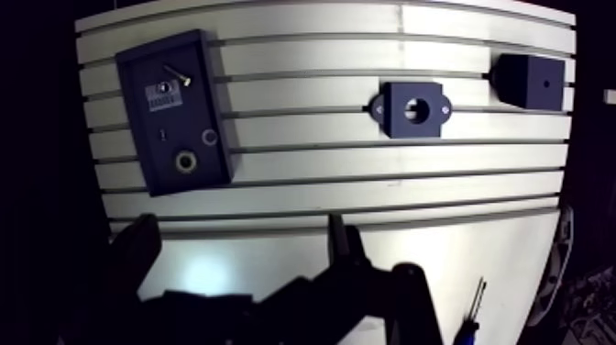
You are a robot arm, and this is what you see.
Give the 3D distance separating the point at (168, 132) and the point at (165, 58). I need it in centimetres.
Approx. 10.4 centimetres.

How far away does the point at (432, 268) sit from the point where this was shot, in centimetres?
Approx. 54.6 centimetres.

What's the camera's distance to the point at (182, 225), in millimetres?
Approx. 519 millimetres.

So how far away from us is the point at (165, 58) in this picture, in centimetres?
Approx. 42.7 centimetres.

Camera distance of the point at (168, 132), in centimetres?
Approx. 46.1 centimetres.

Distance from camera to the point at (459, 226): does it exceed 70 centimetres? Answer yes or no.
No.

